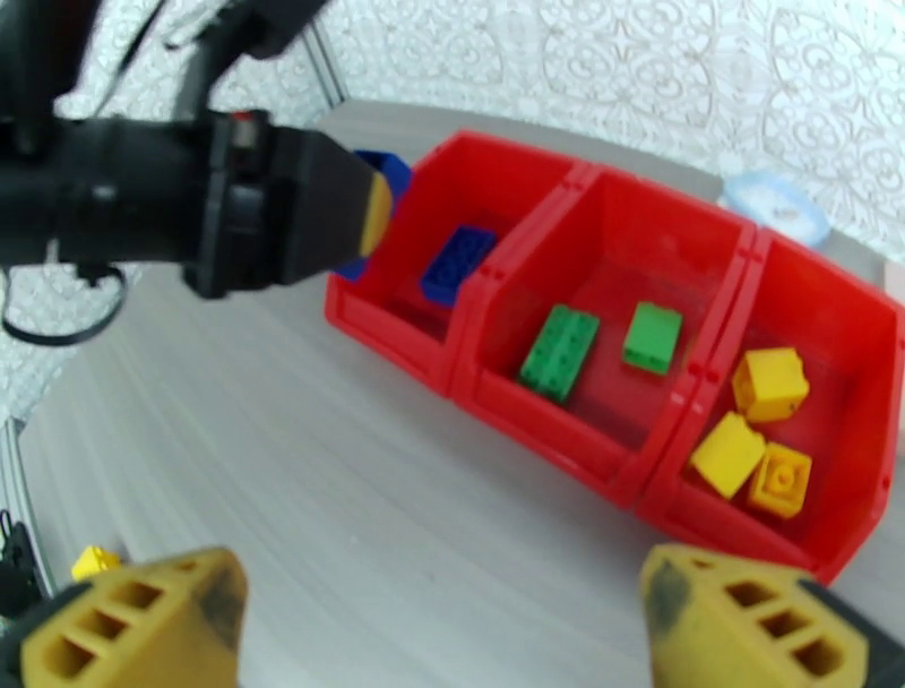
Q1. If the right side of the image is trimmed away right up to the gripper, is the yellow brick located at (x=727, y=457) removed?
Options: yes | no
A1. yes

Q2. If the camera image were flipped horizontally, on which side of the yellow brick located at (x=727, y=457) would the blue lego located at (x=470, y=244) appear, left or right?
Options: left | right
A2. right

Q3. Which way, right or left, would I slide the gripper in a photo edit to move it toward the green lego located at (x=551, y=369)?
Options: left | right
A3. right

